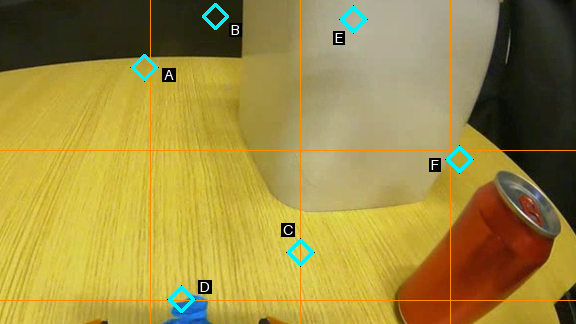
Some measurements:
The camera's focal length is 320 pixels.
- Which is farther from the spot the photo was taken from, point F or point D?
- point F
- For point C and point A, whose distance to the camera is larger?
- point A
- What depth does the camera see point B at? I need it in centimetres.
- about 58.7 centimeters
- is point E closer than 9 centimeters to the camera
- no
